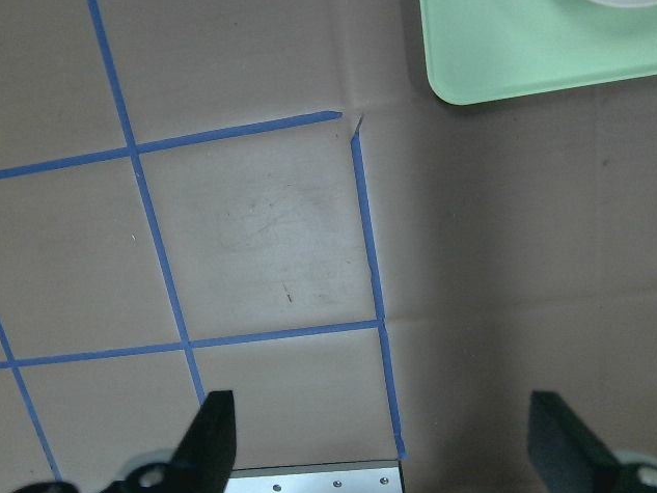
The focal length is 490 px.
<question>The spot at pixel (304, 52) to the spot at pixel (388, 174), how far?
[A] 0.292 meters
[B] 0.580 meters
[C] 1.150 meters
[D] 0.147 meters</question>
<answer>D</answer>
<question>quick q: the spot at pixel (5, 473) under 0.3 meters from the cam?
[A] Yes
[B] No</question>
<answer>B</answer>
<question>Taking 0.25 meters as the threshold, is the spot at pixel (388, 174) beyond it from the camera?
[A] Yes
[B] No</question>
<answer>A</answer>
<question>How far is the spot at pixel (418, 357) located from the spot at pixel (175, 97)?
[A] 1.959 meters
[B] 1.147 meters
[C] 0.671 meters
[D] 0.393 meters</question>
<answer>D</answer>
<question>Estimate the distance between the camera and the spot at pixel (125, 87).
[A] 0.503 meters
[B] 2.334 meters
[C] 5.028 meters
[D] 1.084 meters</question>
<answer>A</answer>
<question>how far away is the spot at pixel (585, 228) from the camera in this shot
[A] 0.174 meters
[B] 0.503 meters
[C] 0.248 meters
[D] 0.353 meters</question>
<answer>B</answer>
